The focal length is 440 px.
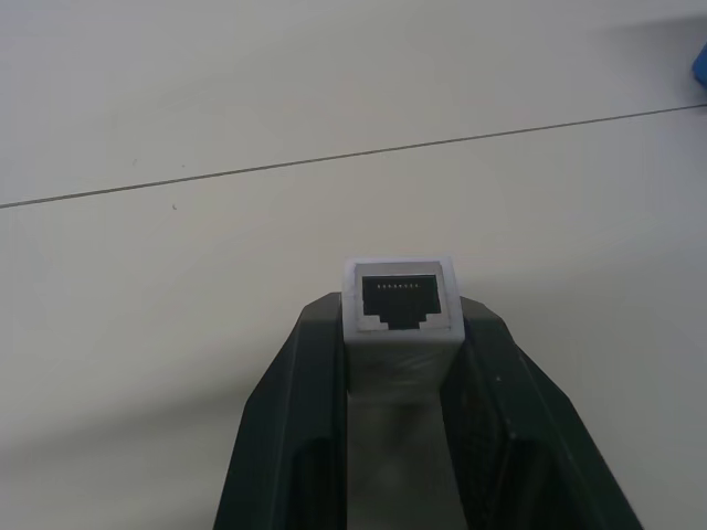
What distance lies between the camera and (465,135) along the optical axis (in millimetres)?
152

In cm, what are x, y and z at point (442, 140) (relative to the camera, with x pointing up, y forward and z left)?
(4.4, 15.1, -3.1)

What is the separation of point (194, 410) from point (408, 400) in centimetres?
4.5

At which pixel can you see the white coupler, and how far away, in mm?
(399,299), 75 mm

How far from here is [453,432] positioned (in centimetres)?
7.7

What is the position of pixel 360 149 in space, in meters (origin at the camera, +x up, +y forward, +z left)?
(0.040, 0.147, -0.002)

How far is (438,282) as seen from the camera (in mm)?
77

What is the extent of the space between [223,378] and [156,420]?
0.016 metres

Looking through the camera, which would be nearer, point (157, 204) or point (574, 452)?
point (574, 452)

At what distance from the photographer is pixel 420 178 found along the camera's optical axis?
14.0 cm

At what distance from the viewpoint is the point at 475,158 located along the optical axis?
0.479 ft

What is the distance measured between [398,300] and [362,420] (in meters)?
0.031

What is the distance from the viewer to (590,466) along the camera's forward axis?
0.189 feet

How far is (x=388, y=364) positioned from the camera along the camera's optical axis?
79 mm

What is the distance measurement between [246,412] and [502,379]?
0.038 meters

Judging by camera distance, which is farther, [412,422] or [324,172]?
[324,172]

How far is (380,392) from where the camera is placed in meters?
0.088
